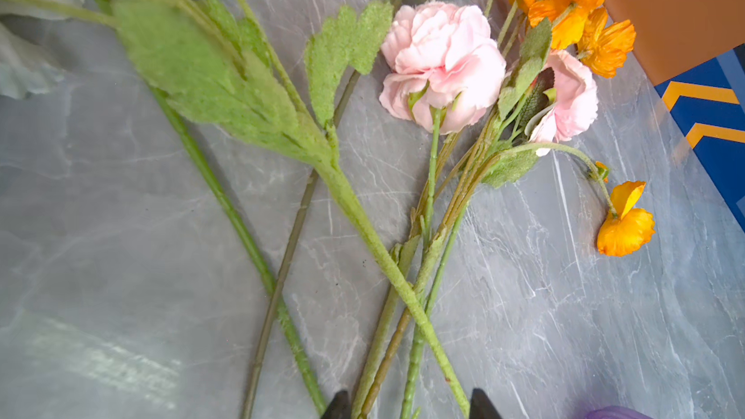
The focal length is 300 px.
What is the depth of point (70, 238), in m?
0.119
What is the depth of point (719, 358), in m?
0.408
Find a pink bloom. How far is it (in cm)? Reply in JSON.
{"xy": [438, 48], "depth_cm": 16.0}
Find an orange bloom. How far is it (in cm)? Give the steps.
Position in the image: (625, 232)
Opposite edges: (625, 182), (625, 255)
Apparent size = 255 - 182 = 73 px
Physical size: about 6.7 cm
Depth = focal length * physical size / apparent size = 300 * 6.7 / 73 = 27.5 cm
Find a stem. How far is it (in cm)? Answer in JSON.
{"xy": [72, 13], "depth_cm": 12.4}
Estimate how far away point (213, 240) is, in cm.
14.2
